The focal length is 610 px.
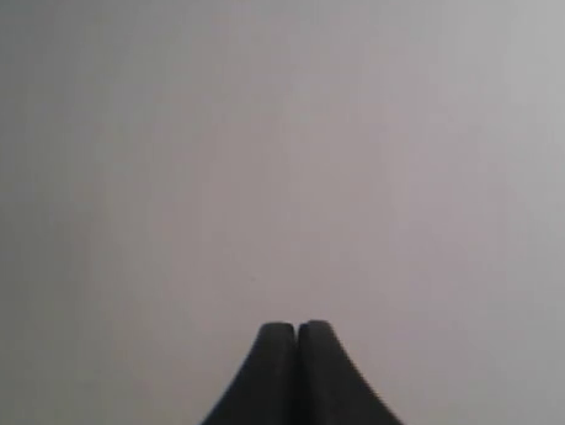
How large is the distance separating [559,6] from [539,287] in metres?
0.365

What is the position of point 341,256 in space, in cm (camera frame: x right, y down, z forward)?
(8.1, 6.1, 83.3)

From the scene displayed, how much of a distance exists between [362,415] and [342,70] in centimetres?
78.5

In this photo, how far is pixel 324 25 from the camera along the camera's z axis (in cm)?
83.6

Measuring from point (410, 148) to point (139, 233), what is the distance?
0.402 m

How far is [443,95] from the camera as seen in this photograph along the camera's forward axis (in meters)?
0.811

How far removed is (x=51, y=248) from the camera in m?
0.900

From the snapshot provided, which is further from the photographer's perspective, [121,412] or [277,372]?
[121,412]

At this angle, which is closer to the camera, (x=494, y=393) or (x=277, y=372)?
(x=277, y=372)

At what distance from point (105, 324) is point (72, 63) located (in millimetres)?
384

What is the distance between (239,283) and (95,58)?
1.276 ft

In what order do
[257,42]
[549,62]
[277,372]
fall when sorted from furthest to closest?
[257,42] → [549,62] → [277,372]

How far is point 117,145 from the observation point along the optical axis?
0.886m

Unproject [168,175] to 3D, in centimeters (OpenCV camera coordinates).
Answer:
(-16.5, -5.3, 87.5)

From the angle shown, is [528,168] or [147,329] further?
[147,329]

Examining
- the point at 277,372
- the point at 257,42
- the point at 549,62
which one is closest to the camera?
the point at 277,372

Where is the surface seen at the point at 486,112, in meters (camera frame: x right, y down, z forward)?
(0.271, -0.132, 0.802)

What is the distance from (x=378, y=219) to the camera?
0.826 m

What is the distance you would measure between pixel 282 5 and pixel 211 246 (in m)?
0.354

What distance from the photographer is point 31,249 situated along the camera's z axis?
0.906m

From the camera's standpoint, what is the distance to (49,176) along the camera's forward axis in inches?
35.48

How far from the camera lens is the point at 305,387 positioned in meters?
0.097

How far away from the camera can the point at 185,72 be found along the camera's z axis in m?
0.867
